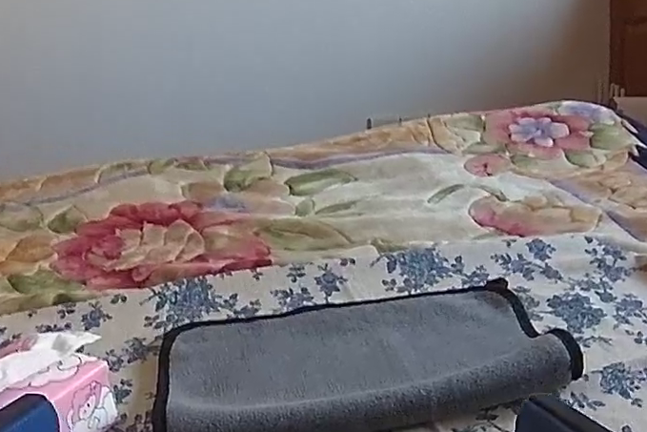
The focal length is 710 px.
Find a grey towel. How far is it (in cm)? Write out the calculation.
Location: (340, 369)
Opposite edges: (155, 397), (573, 339)
Size in pixels = √((573 - 155)² + (397 - 339)²) = 422 px
Actual size ≈ 29.2 cm
Distance from the camera = focal length · actual size / size in pixels = 710 · 29.2 / 422 = 49.1 cm
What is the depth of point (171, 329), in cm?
58.0
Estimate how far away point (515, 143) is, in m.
1.061
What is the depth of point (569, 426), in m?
0.113
